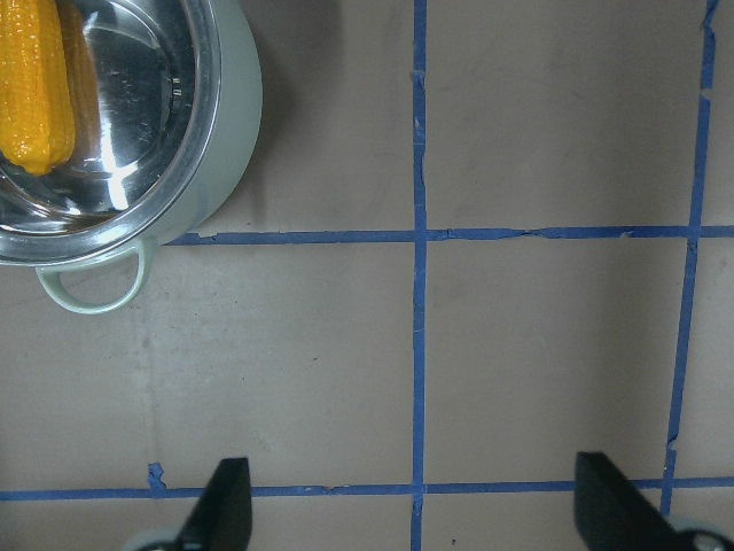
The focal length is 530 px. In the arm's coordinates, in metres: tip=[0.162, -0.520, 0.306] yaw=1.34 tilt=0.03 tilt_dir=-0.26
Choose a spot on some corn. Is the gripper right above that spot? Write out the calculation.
Corn: pixel (37, 115)
Where the gripper would land: (384, 300)
Error right in the image ≈ -0.236 m
Error up in the image ≈ 0.147 m
Image right, in the arm's axes = (cos(yaw), sin(yaw)) = (cos(1.34), sin(1.34)) = (0.229, 0.973)
Image up, in the arm's axes = (-sin(yaw), cos(yaw)) = (-0.973, 0.229)
Move = error right × image right + error up × image up = -0.236 × (0.229, 0.973) + 0.147 × (-0.973, 0.229) = (-0.197, -0.196) m
New position = tip + move = (0.162, -0.520) + (-0.197, -0.196) = (-0.035, -0.716) m
Distance to move = √((-0.197)² + (-0.196)²) = 0.278 m
Lined up (within 0.02 m)? 0.278 ≥ 0.02, so no
